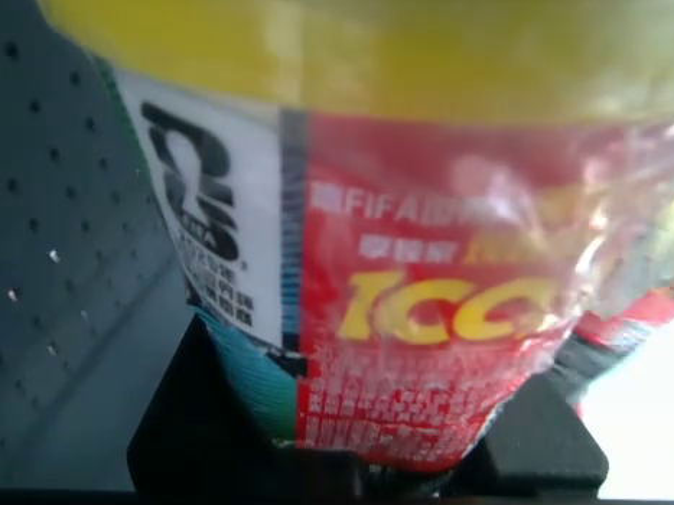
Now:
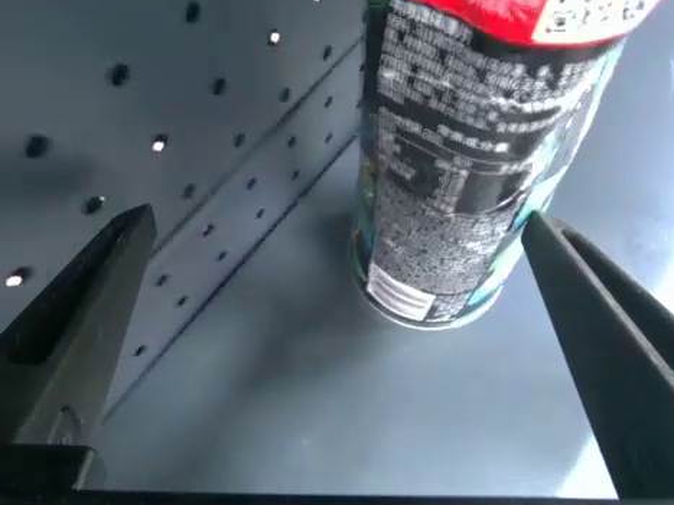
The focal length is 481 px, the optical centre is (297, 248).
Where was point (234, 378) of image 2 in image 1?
[79, 443]
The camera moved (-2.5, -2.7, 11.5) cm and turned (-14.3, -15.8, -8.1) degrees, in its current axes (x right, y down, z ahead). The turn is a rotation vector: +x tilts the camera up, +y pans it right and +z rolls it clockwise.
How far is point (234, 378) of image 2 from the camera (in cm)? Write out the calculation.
Match in image 1: (79, 443)
Lens distortion: small
With the camera's turn undone = (79, 443) rotated by (14.3, 15.8, 8.1) degrees = (219, 284)
Disparity in y = 284 - 378 = -94 px
Pixels from centre = 284 - 248 = 36 px
Depth = (focal length · move down - pixels from centre · move ahead) / disparity = (481 · (-2.7) - 36 · 11.5) / (-94) = (-1298.7 - 414) / (-94) = -1712.7 / (-94) = 18.2 cm
